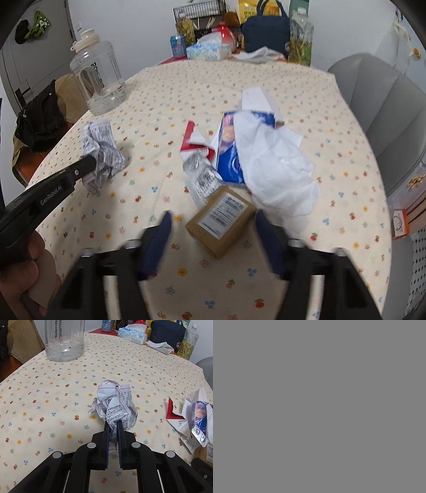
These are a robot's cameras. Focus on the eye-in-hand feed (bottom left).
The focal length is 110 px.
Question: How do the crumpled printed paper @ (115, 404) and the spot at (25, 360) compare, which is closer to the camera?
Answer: The nearer one is the crumpled printed paper @ (115, 404).

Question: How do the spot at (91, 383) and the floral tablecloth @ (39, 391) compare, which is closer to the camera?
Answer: The nearer one is the floral tablecloth @ (39, 391).

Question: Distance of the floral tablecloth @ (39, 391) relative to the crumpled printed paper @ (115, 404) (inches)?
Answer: Somewhere around 6.1 inches.

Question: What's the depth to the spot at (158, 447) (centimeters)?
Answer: Depth: 14.8 centimeters.

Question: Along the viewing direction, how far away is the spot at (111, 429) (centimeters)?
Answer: I'd estimate 11.8 centimeters.

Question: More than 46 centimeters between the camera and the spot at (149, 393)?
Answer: no

